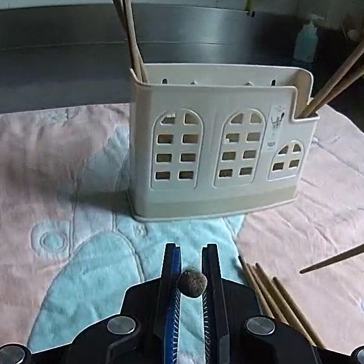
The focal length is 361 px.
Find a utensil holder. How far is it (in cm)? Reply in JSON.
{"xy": [220, 153], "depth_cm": 33.7}
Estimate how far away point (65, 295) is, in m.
0.265
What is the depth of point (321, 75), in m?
0.998
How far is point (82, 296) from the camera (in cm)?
26.8
